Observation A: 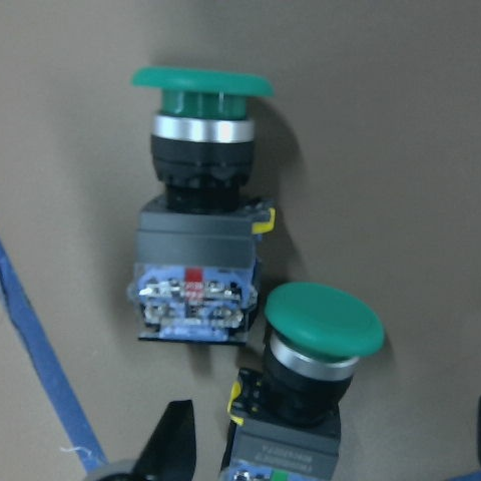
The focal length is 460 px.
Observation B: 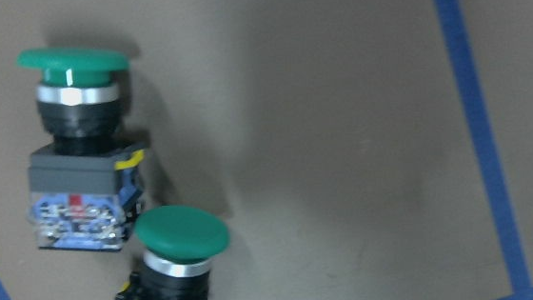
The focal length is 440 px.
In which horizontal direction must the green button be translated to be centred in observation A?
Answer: Left.
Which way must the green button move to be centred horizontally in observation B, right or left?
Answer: Right.
